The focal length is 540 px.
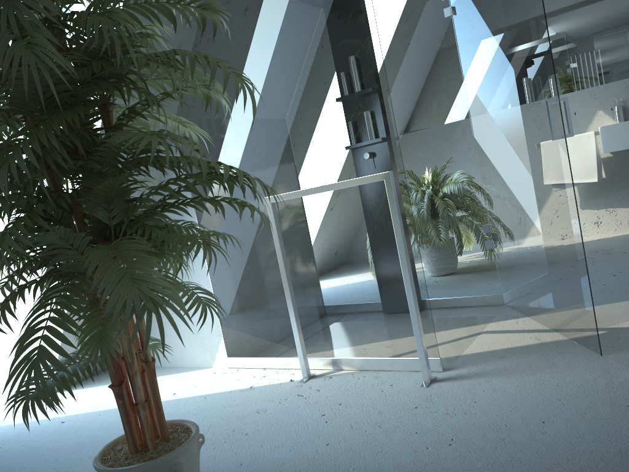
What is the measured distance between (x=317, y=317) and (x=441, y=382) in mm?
674

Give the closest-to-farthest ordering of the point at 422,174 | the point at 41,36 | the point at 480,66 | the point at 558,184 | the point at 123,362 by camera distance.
the point at 41,36 → the point at 123,362 → the point at 558,184 → the point at 480,66 → the point at 422,174

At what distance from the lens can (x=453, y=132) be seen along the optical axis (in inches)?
122

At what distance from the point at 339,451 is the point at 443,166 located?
74.4 inches

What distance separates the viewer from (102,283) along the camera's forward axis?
1052 mm

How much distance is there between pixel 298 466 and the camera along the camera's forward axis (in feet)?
5.66

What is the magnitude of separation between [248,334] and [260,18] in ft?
5.06

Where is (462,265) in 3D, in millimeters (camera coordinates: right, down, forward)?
(867, 175, 3196)

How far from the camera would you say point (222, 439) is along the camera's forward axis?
2.05 metres

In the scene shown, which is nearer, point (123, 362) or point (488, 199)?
point (123, 362)

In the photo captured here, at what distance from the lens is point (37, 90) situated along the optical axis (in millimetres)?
1242

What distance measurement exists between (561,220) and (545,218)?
0.14 m

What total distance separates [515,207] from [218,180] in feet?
5.86

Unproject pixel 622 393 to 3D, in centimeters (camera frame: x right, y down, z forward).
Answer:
(100, 51, 177)

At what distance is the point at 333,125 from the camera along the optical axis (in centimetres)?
235

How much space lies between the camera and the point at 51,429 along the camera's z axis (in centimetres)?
255

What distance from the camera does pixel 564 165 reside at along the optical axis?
2.08m

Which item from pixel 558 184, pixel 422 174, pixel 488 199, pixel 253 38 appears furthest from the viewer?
pixel 422 174

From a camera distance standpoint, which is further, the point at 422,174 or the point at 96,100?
the point at 422,174

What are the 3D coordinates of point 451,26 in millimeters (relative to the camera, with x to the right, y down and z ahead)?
(750, -1152, 2990)

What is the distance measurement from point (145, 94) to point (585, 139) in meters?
4.00

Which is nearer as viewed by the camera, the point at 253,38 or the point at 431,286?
the point at 253,38

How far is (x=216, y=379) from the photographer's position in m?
2.80
